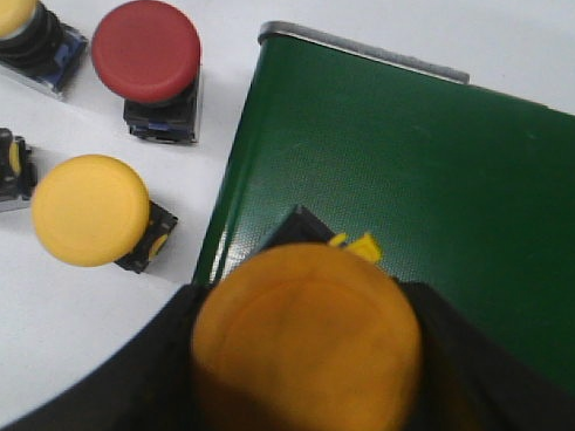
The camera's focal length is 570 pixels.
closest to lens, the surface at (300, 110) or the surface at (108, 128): The surface at (300, 110).
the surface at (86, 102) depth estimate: 27.4 cm.
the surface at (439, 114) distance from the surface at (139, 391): 16.7 cm.
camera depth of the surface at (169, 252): 26.9 cm.
